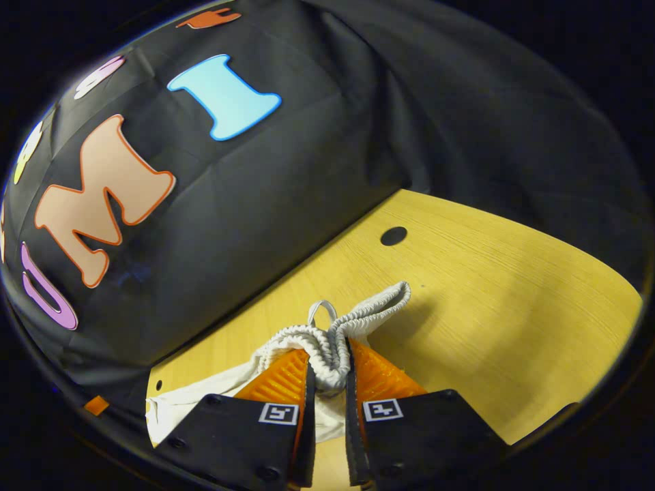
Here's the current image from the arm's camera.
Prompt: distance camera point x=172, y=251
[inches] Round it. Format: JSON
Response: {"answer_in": 15}

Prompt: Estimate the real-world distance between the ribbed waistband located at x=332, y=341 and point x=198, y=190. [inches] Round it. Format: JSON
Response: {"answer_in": 16}

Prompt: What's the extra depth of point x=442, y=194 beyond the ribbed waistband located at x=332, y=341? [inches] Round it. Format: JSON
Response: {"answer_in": 17}

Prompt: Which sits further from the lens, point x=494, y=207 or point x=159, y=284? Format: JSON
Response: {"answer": "point x=494, y=207"}

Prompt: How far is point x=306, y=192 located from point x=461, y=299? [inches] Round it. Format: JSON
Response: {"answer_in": 15}

